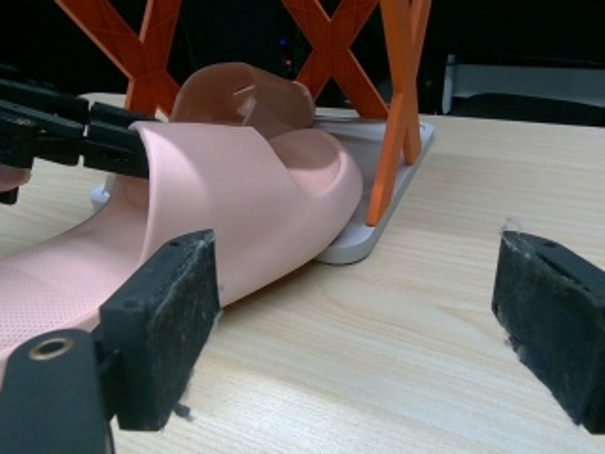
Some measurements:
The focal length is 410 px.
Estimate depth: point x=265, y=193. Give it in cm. Roughly 20.9 cm
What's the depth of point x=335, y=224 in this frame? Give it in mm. Roughly 242 mm
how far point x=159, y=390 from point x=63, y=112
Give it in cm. Roughly 22.0 cm
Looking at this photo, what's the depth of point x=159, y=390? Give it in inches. Roughly 2.7 in
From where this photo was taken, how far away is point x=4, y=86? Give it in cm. Roughly 21.4 cm
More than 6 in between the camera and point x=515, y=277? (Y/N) N
